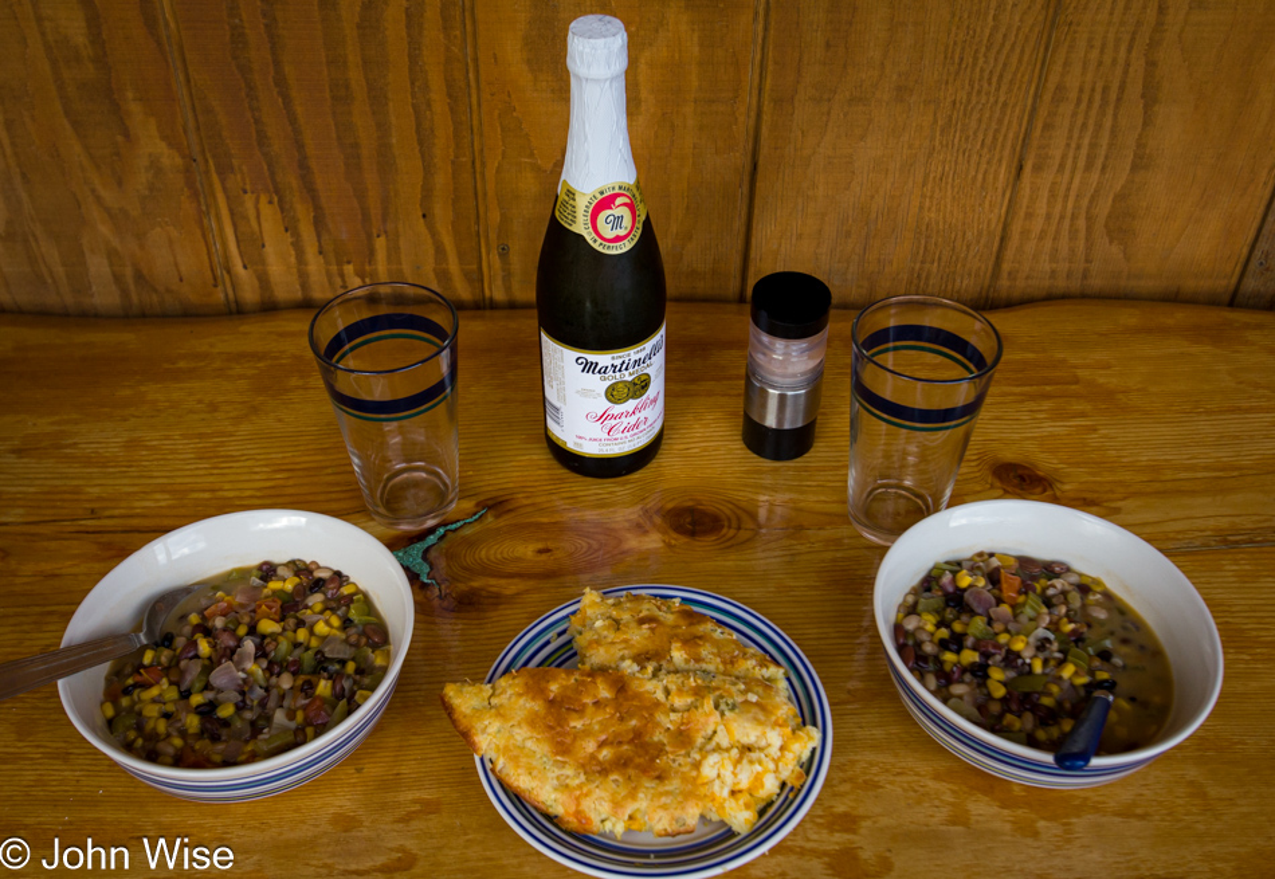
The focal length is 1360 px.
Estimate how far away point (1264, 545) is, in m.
0.827
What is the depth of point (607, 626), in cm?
71.3
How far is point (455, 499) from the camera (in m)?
0.860
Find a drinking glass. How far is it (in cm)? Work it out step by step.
Position in the image: (393, 397)
Opposite edges: (375, 285), (418, 526)
Apparent span = √((418 - 375)² + (526 - 285)²) = 245 px
True span ≈ 14.8 cm
Depth = focal length × true span / apparent span = 1360 × 14.8 / 245 = 82.2 cm
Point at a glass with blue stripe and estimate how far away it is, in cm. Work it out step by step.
Position in the image: (913, 407)
Opposite edges: (883, 544), (940, 299)
Apparent span = √((940 - 883)² + (544 - 299)²) = 252 px
True span ≈ 14.9 cm
Depth = focal length × true span / apparent span = 1360 × 14.9 / 252 = 80.4 cm
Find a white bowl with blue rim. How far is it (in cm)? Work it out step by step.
Position in the image: (203, 564)
Opposite edges: (71, 717), (396, 561)
Apparent span = √((396 - 71)² + (717 - 561)²) = 361 px
True span ≈ 19.5 cm
Depth = focal length × true span / apparent span = 1360 × 19.5 / 361 = 73.5 cm
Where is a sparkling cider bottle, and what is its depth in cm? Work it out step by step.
Position in the image: (600, 277)
Opposite edges: (596, 15), (604, 474)
Apparent span = √((604 - 596)² + (474 - 15)²) = 459 px
True span ≈ 28.0 cm
Depth = focal length × true span / apparent span = 1360 × 28.0 / 459 = 83.0 cm
